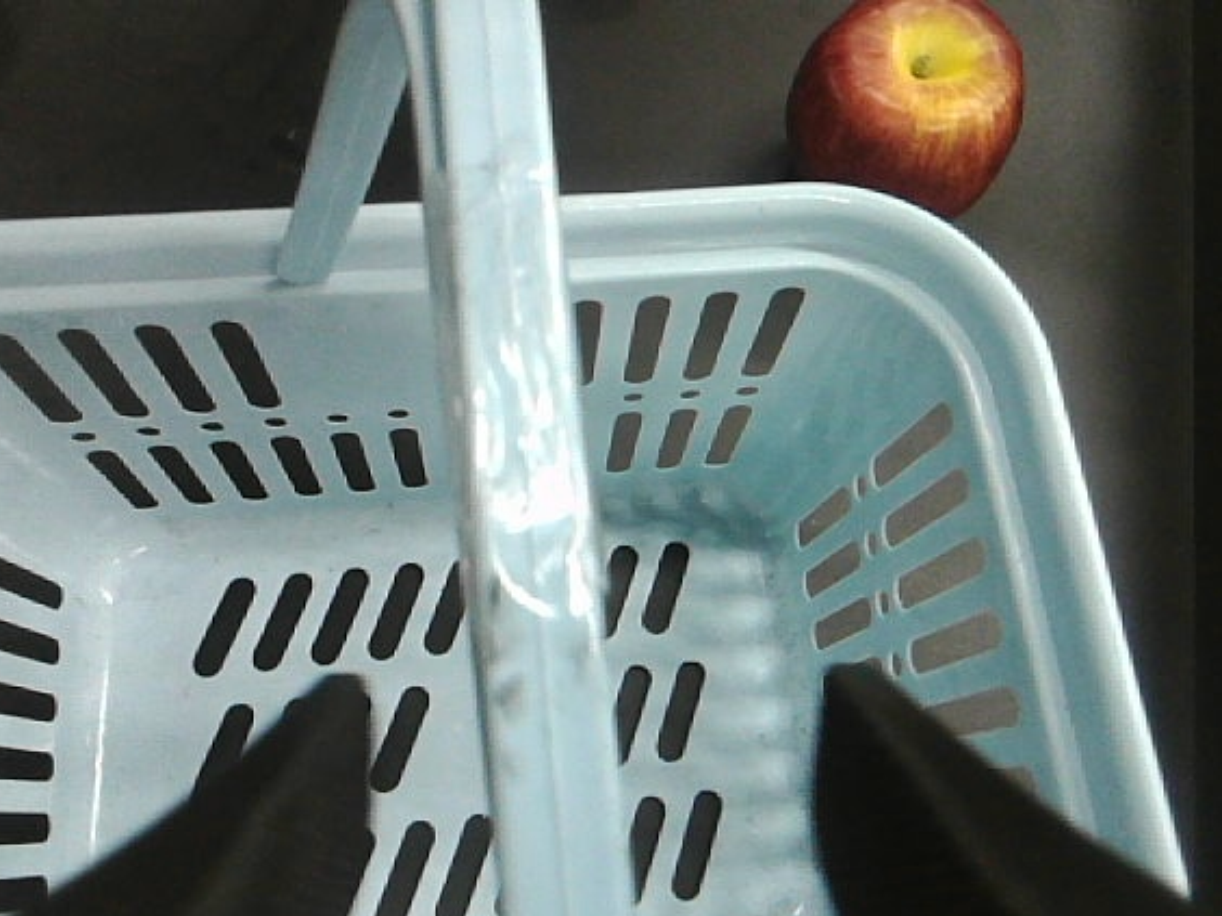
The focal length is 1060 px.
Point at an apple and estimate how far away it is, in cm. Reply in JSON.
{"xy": [906, 102], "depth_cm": 34.9}
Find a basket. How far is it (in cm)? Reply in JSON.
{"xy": [198, 503], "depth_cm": 33.7}
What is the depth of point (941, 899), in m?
0.097
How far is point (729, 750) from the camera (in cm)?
34.3
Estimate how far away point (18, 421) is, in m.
0.270
